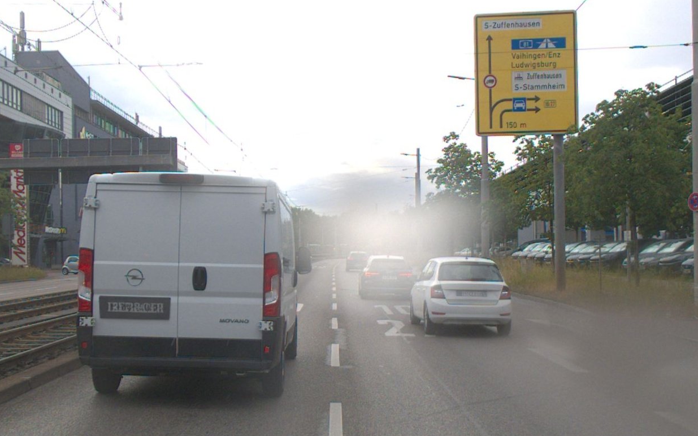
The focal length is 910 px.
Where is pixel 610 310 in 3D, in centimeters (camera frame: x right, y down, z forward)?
(668, 225, 2345)

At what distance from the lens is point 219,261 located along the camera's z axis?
822 cm

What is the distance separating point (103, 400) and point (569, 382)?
5.49 meters

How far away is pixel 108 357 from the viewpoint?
8090mm

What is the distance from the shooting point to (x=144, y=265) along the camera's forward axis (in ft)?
26.8

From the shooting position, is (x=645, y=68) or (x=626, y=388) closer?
(x=626, y=388)

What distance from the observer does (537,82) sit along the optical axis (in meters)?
29.7

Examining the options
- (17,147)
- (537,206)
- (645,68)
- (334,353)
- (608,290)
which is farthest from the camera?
(17,147)

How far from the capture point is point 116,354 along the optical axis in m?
8.09

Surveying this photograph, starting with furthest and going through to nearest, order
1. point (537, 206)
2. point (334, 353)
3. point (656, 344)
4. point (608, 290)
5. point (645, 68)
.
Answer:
point (537, 206) > point (645, 68) > point (608, 290) > point (656, 344) > point (334, 353)

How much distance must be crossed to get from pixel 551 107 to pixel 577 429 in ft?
74.7

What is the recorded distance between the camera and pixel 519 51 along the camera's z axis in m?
29.8

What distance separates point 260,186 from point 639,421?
161 inches

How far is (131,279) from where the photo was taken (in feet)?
26.8

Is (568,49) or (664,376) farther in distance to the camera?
(568,49)

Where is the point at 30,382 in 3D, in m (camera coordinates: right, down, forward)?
(-3.35, 1.64, 9.45)

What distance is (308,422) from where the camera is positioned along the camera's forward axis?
26.5 feet

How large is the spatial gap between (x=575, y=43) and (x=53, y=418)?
24.8m

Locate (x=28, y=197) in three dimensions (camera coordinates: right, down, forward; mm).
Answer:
(-23007, -1387, 64940)

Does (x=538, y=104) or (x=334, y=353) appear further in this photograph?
(x=538, y=104)

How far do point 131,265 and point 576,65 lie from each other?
23965 millimetres

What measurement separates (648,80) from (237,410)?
23028 millimetres

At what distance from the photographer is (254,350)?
26.6ft
